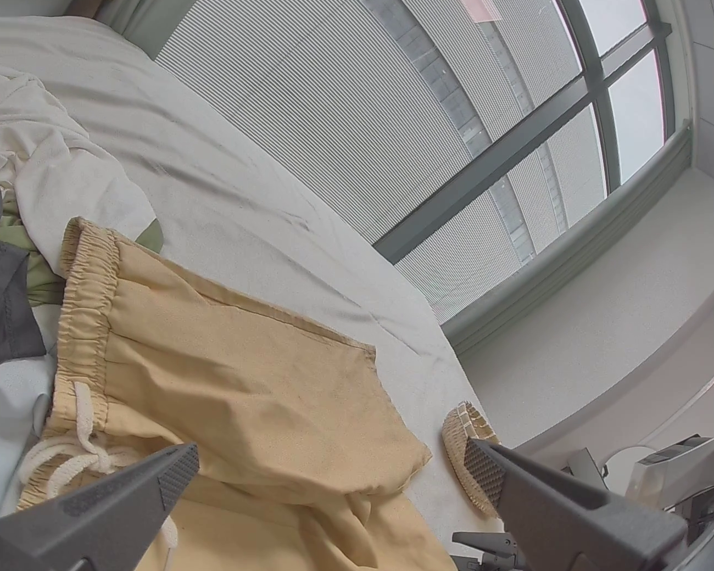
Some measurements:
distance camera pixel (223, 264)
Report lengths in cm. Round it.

~34 cm

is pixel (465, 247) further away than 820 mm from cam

yes

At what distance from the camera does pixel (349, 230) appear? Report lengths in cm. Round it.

~115 cm

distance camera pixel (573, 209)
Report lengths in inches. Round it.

~63 in

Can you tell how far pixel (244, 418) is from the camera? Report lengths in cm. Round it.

~15 cm

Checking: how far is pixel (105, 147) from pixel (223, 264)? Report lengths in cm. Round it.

~23 cm

